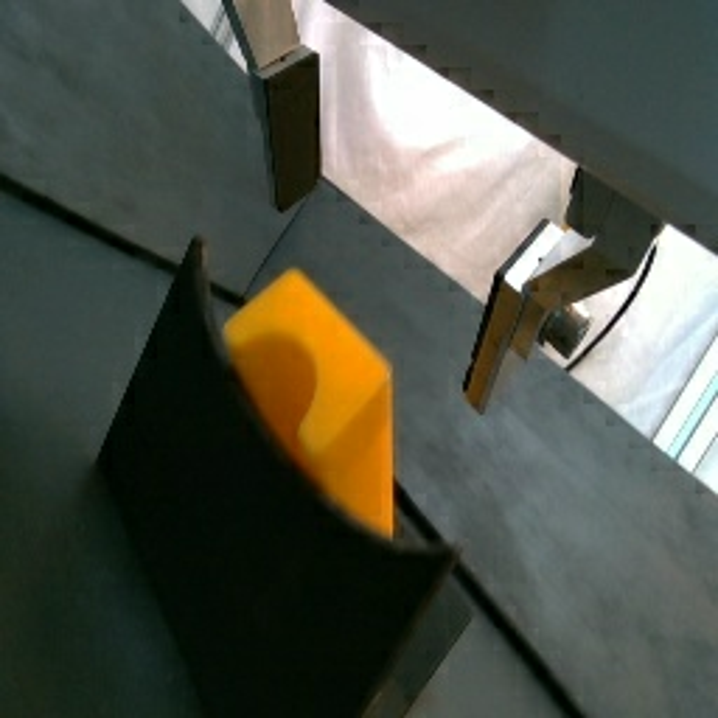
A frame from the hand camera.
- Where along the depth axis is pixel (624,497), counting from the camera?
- Close to 345 millimetres.
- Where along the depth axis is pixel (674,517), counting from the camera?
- Close to 338 millimetres.
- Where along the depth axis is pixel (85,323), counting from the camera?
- Close to 233 millimetres.
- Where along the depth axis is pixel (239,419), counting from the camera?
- Close to 132 millimetres.
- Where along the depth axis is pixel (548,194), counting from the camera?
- Close to 541 millimetres.
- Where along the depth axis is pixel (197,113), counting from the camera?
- Close to 429 millimetres.
